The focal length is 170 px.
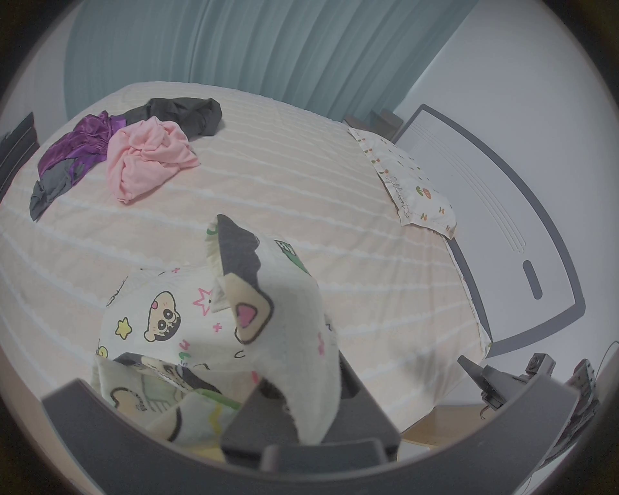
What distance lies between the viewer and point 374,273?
34.2 centimetres

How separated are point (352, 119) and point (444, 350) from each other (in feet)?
5.419

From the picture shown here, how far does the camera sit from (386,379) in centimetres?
22.5

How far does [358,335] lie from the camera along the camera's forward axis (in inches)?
10.05

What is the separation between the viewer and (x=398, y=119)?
3.332 feet

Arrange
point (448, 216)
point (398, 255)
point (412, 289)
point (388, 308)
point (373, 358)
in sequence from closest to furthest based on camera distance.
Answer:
point (373, 358) → point (388, 308) → point (412, 289) → point (398, 255) → point (448, 216)

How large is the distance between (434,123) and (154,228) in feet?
4.582

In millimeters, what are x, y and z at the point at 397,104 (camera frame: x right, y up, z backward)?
(754, 1219, -1042)

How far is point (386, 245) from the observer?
0.412 metres

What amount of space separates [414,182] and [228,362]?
2.397ft

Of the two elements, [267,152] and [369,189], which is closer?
[267,152]

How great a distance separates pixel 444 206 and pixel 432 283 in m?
0.367

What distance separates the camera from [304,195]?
383 mm

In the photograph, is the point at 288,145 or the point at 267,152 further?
the point at 288,145

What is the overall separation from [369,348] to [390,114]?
1.629 metres

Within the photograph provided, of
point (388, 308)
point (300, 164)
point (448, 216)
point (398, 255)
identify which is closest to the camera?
point (388, 308)

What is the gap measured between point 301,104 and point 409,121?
0.836 meters

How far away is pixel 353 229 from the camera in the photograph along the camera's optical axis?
38.9 cm

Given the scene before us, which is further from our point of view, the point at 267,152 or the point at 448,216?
the point at 448,216

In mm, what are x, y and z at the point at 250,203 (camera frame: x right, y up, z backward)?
(-113, 85, -308)

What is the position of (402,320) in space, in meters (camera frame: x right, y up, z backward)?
(0.198, -0.154, -0.305)

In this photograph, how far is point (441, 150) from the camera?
0.716 meters

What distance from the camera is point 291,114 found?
2.350 feet
